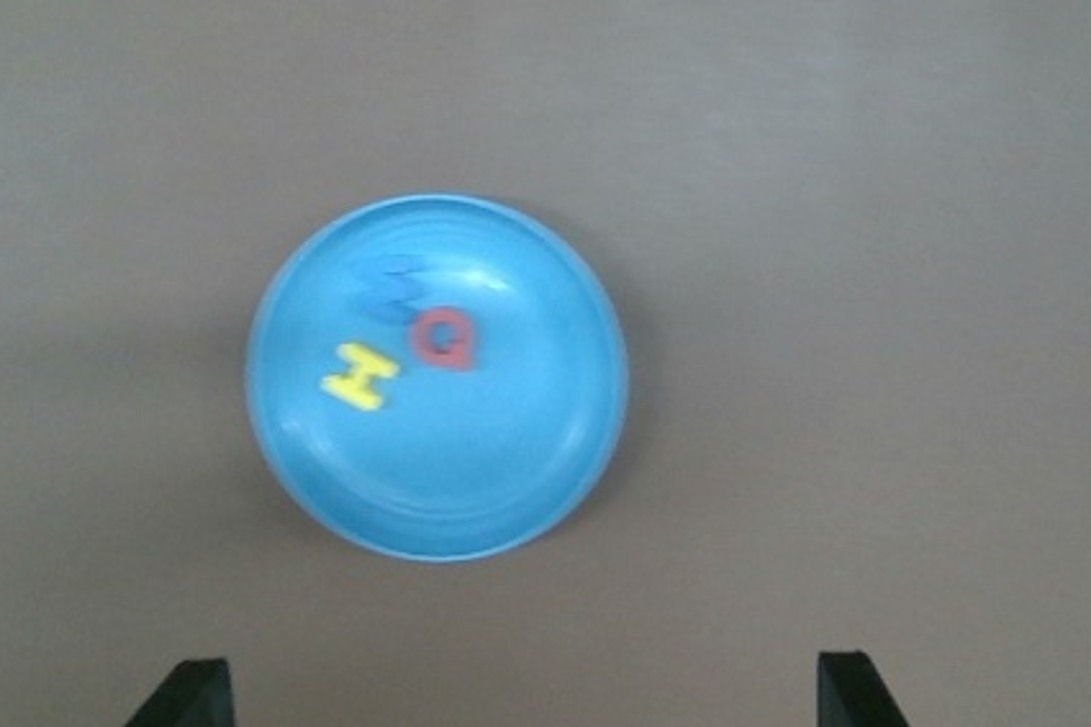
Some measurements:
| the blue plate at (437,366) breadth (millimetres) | 200 |
